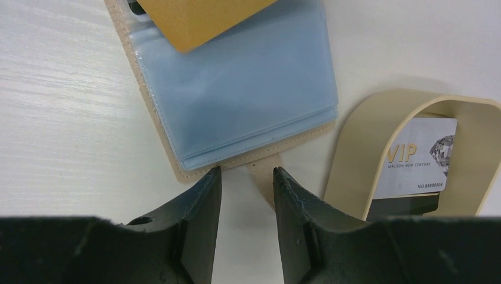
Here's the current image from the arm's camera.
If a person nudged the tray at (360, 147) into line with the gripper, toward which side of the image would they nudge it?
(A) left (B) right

A

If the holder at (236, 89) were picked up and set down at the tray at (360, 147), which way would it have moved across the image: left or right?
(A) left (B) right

B

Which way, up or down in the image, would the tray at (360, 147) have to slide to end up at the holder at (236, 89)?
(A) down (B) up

B

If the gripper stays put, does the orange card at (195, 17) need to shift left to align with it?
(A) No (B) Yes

A

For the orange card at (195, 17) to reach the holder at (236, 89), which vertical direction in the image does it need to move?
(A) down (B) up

A

